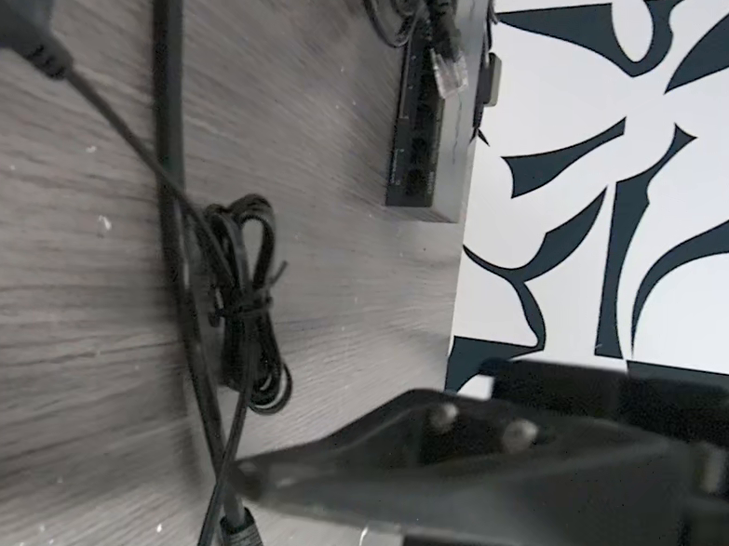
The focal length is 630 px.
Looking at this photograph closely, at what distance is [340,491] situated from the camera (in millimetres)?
110

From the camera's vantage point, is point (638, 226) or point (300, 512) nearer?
point (300, 512)

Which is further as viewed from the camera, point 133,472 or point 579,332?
point 579,332

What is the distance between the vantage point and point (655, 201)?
2.393ft

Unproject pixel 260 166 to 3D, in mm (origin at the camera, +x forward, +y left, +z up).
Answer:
(203, 34, 32)

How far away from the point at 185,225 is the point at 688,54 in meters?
0.69

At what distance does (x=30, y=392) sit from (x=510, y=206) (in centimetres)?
68.7

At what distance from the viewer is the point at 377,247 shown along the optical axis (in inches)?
14.23

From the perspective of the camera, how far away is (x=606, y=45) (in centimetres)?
75.1

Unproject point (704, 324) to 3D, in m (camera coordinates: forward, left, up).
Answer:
(0.713, -0.302, -0.051)

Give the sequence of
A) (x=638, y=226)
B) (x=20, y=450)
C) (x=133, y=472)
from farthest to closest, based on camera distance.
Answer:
(x=638, y=226) → (x=133, y=472) → (x=20, y=450)

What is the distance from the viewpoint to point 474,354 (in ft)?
2.49

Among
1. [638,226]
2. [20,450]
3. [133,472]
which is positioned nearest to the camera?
[20,450]

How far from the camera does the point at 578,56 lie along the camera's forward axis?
75.5cm

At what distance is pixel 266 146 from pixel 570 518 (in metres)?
0.13

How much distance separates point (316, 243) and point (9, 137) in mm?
169

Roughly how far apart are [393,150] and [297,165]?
14.4 centimetres

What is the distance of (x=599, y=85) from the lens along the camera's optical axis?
0.75 m

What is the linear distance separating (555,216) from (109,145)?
66.5cm

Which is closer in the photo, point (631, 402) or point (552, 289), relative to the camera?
point (631, 402)

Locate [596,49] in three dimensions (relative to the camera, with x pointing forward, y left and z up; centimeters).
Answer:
(75.3, -21.6, 20.7)

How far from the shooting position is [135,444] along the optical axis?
146mm

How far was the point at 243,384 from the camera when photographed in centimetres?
18.2
